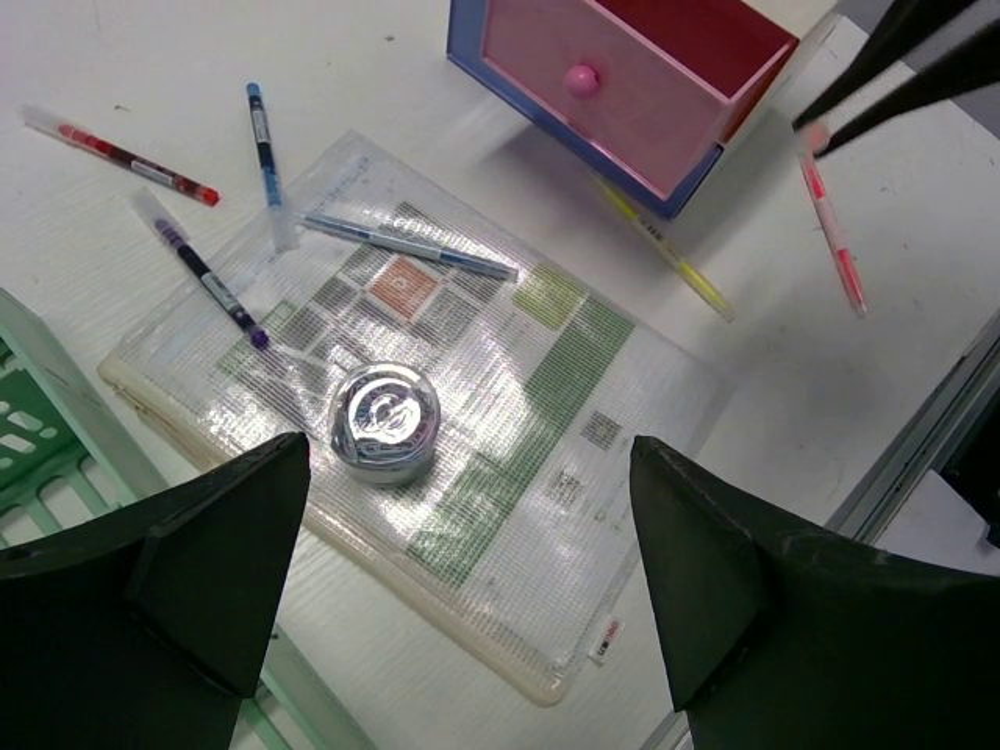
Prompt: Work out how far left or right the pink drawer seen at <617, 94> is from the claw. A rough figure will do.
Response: 0.07 m right

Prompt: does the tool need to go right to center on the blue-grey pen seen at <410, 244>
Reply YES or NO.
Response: NO

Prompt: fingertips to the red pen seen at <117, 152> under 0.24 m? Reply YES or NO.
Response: NO

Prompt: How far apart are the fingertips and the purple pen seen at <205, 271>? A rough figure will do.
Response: 0.30 m

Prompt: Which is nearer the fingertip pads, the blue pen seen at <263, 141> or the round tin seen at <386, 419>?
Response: the round tin

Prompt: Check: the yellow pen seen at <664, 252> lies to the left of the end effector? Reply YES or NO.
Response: NO

